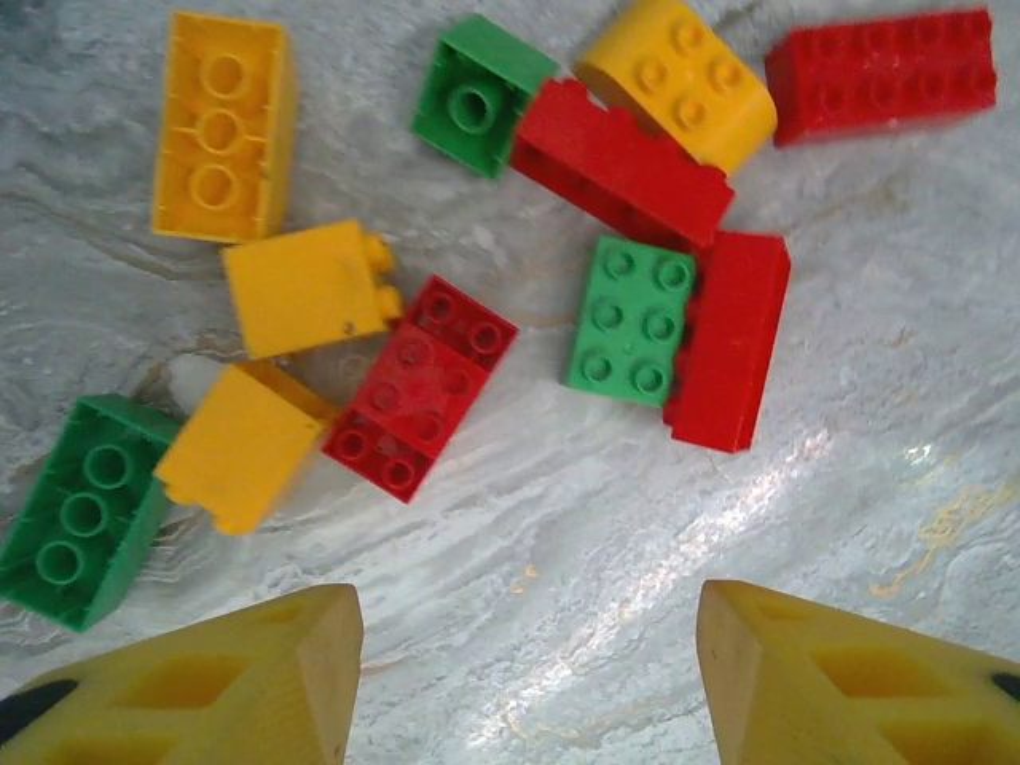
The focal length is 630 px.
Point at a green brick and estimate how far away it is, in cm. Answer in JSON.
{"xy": [486, 72], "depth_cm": 18.7}
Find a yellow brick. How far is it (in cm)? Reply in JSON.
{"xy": [231, 75], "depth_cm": 18.1}
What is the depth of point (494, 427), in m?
0.210
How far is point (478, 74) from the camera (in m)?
0.186
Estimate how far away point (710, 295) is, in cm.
18.4
